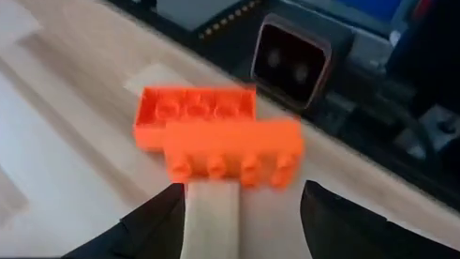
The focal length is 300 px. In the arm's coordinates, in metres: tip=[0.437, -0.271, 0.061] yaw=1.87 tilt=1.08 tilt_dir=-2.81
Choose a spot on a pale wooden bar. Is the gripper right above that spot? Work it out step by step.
Pale wooden bar: pixel (210, 246)
Spot straight below the gripper: (240, 248)
Gap right in the image ≈ -0.013 m
Gap up in the image ≈ 0.001 m
Image right, in the arm's axes = (cos(yaw), sin(yaw)) = (cos(1.87), sin(1.87)) = (-0.295, 0.956)
Image up, in the arm's axes = (-sin(yaw), cos(yaw)) = (-0.956, -0.295)
Move = gap right × image right + gap up × image up = -0.013 × (-0.295, 0.956) + 0.001 × (-0.956, -0.295) = (0.003, -0.013) m
Goal = tip + move = (0.437, -0.271) + (0.003, -0.013) = (0.440, -0.284) m
Distance to move = √(0.003² + (-0.013)²) = 0.013 m
Lined up (within 0.02 m)? 0.013 < 0.02, so yes
